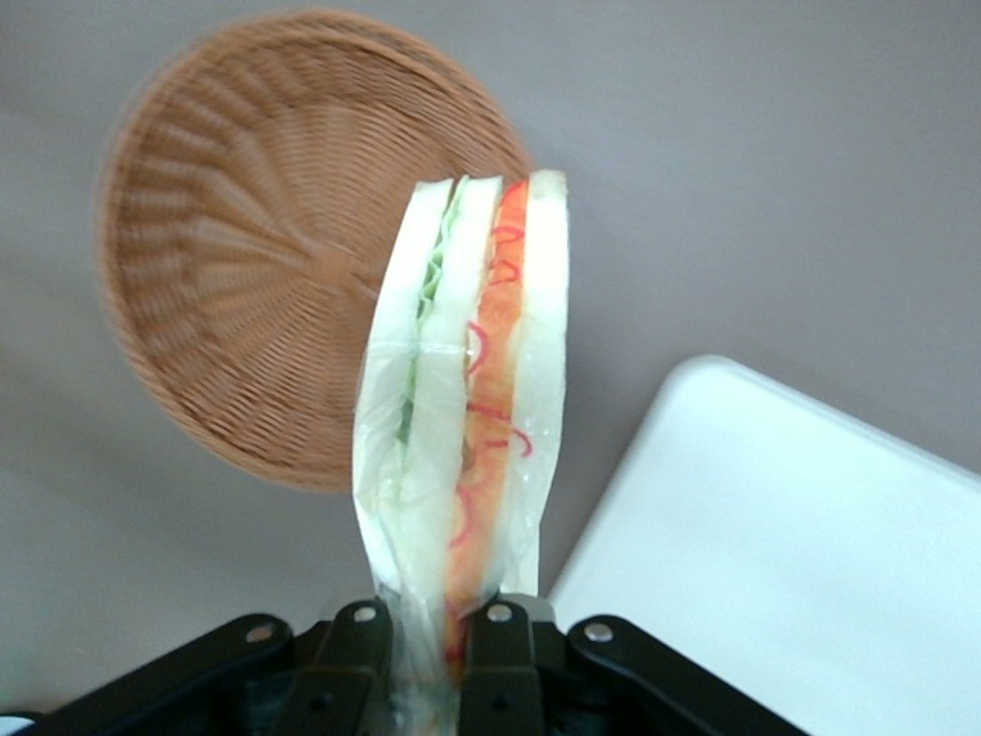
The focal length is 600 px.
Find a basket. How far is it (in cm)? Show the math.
Pixel: (267, 164)
Edges: (174, 418), (393, 29)
Size in the image = √((393 - 174)² + (418 - 29)²) = 446 px
Actual size ≈ 28.1 cm
Depth = focal length × actual size / size in the image = 600 × 28.1 / 446 = 37.8 cm
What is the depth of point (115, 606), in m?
0.500
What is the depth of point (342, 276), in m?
0.409
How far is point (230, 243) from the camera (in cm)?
41.2
